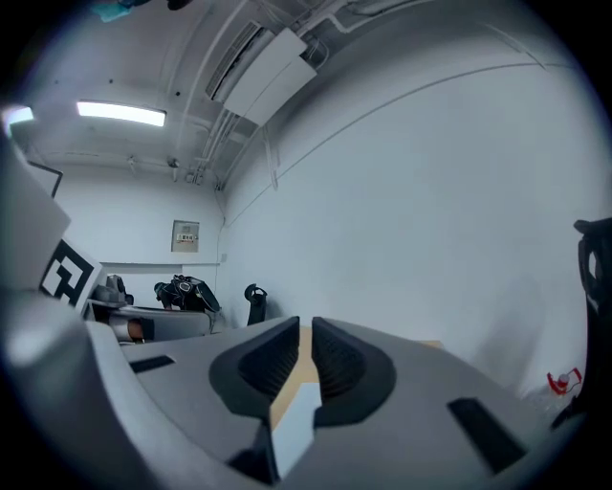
> Estimate the distance between the camera and the surface at x=283, y=292. Roughly is fine.
1.2 m.
> the depth at the surface at x=287, y=288? Roughly is fine.
1.2 m.
> How far back from the lens is the surface at x=286, y=167? Roughly is fine.
1.3 m.
> i need the depth for the surface at x=219, y=171
Roughly is fine.
2.2 m.
> The surface at x=351, y=212 — depth? Roughly is fine.
0.8 m.
> The surface at x=287, y=288 and the surface at x=262, y=275: distance? Roughly is fine.
0.4 m.
> From the camera, how far is the surface at x=217, y=176? Roughly is fine.
2.3 m.
